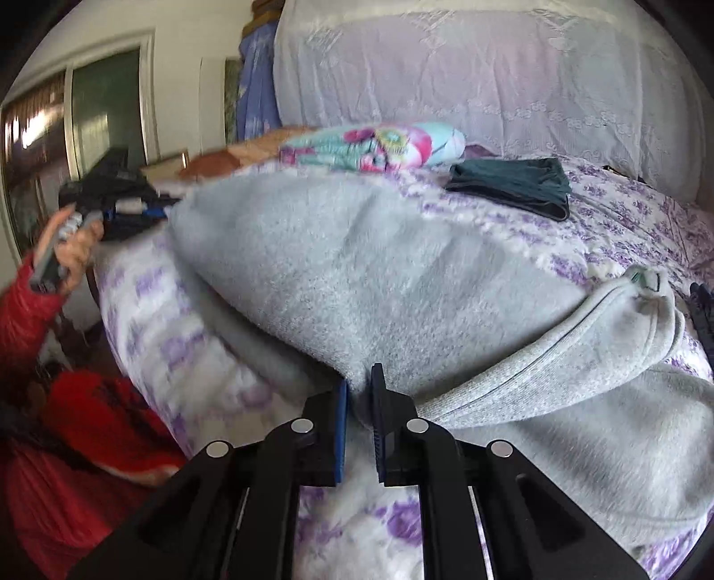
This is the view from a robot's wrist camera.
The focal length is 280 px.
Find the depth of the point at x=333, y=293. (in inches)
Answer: 6.1 inches
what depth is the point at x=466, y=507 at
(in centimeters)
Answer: 4.5 centimeters
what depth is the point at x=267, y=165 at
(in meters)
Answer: 0.722 meters
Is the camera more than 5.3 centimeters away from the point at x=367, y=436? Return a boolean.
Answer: true
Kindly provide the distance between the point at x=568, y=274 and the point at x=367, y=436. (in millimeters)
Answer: 287 millimeters
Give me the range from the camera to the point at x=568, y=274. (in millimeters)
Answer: 247 millimeters
